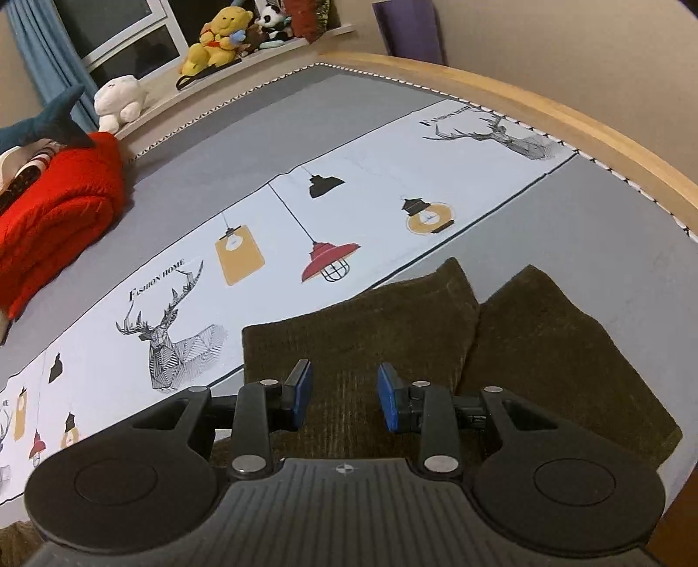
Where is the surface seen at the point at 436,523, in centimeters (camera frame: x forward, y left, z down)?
(4.2, -1.4, 3.7)

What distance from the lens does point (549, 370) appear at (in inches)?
8.89

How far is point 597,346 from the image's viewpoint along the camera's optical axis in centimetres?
21.9

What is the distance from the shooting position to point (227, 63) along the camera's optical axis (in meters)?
0.976

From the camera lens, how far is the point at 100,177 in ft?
2.071

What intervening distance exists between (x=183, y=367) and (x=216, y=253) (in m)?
0.186

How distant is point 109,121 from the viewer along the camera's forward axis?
34.57 inches

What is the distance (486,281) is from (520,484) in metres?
0.286

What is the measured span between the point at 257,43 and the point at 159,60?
845 millimetres

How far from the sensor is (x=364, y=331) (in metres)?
0.301

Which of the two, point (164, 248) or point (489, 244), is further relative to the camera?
point (164, 248)

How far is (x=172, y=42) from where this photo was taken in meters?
1.292

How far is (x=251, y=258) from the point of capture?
428 mm

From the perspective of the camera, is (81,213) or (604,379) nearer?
(604,379)

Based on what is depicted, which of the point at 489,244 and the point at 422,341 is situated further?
the point at 489,244

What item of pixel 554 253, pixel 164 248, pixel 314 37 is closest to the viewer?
pixel 554 253

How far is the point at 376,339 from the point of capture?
29.2cm

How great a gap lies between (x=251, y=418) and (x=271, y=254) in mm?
363

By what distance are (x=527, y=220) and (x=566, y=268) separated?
0.266 ft

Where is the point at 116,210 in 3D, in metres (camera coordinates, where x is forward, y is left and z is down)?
(0.676, 0.590, -0.213)

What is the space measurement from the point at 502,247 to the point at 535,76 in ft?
2.589

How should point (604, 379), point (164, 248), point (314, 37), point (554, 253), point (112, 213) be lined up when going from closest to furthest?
point (604, 379) < point (554, 253) < point (164, 248) < point (112, 213) < point (314, 37)

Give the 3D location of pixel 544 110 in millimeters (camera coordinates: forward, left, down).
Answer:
(416, -335, -308)
